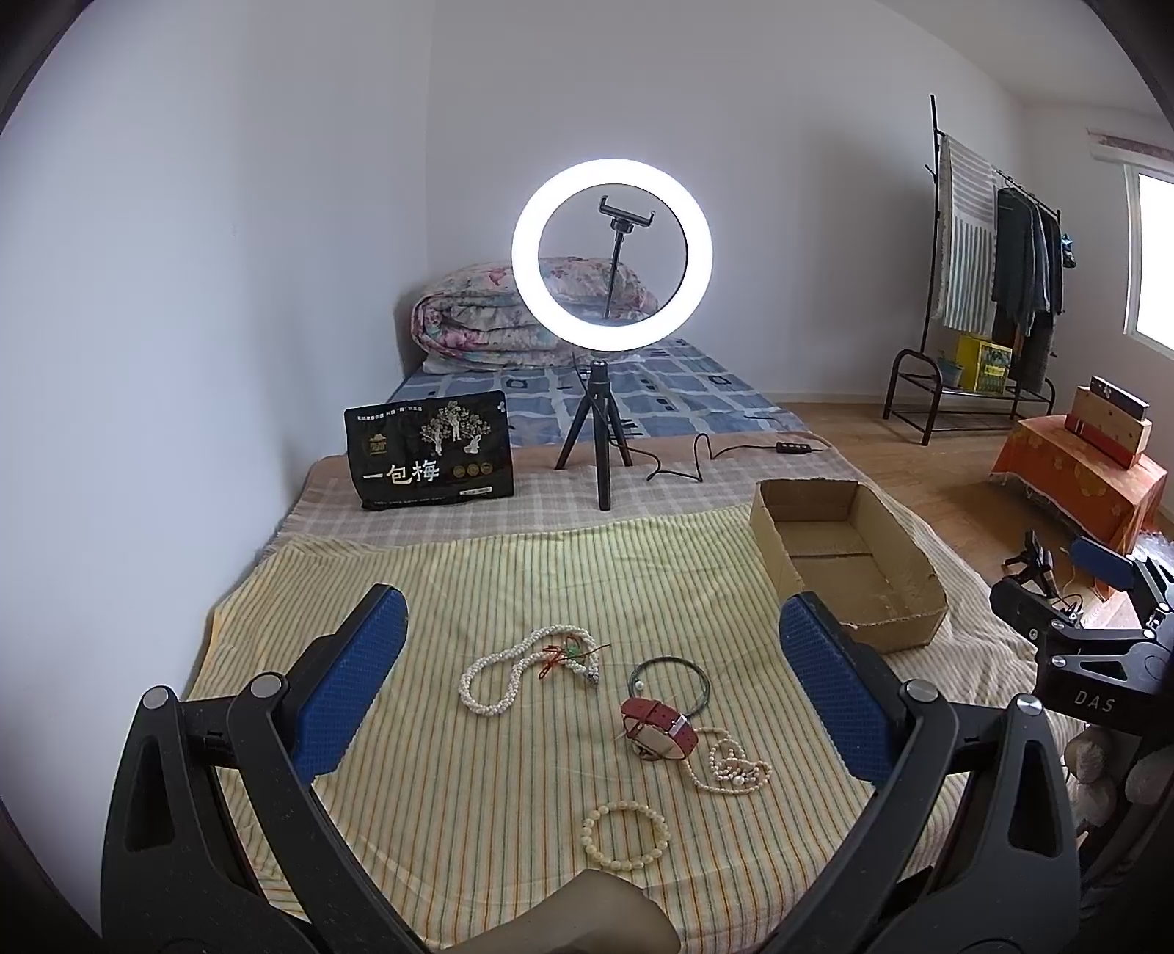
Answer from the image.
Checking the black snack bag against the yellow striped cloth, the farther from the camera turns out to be the black snack bag.
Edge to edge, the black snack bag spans 148 millimeters.
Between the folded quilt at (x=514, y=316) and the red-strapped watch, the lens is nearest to the red-strapped watch.
